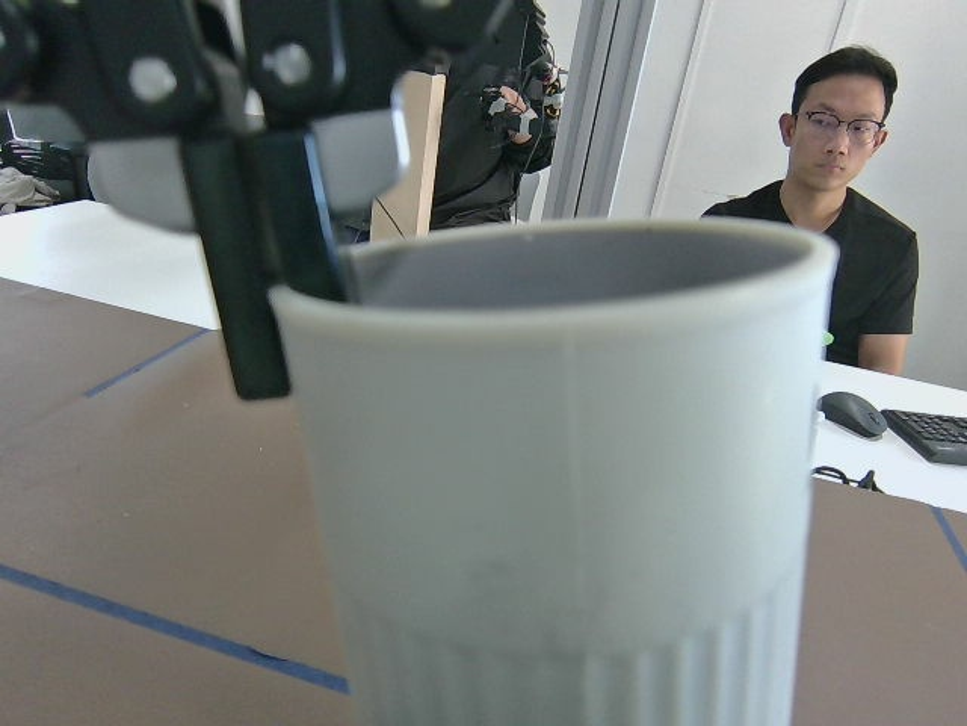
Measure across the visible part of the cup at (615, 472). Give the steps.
True size ≈ 9.3 cm
Opposite edges: (312, 472), (807, 472)
Size in pixels = 807 - 312 = 495 px
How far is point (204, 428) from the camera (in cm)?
62.0
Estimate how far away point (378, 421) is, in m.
0.111
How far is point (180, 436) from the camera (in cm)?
60.5
